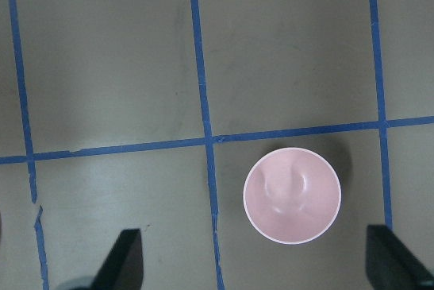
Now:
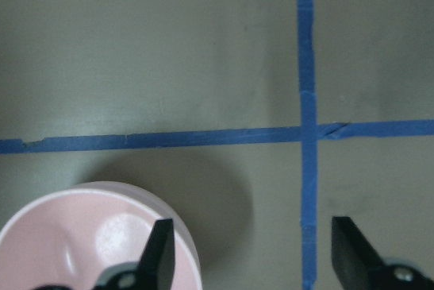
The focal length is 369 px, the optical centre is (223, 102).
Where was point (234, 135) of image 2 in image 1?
[173, 143]
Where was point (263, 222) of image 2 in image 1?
[190, 185]
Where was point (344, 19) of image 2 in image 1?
[220, 88]
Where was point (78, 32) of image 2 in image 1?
[97, 98]
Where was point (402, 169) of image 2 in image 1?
[252, 155]
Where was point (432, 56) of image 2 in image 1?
[260, 102]
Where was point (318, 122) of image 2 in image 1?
[212, 135]
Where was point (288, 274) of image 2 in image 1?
[204, 211]
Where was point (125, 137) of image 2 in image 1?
[121, 147]
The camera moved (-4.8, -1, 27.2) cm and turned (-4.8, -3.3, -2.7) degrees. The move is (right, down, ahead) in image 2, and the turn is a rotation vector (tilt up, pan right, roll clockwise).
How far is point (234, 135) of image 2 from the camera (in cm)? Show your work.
In image 1: (173, 143)
Lens distortion: small
Without the rotation = (173, 143) rotated by (4.8, 3.3, 2.7) degrees = (194, 110)
Disparity in x = 194 − 234 = -40 px
Pixels from centre = 194 − 223 = -29 px
Depth = (focal length × move right − pixels from centre × move ahead) / disparity = (369 × (-4.8) − (-29) × 27.2) / (-40) = (-1771.2 − (-788.8)) / (-40) = -982.4 / (-40) = 24.6 cm
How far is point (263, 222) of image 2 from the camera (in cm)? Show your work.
In image 1: (190, 185)
Lens distortion: small
Without the rotation = (190, 185) rotated by (4.8, 3.3, 2.7) degrees = (209, 152)
Disparity in y = 152 − 222 = -70 px
Pixels from centre = 152 − 102 = 50 px
Depth = (focal length × move down − pixels from centre × move ahead) / disparity = (369 × (-1) − 50 × 27.2) / (-70) = (-369 − 1360) / (-70) = -1729 / (-70) = 24.7 cm
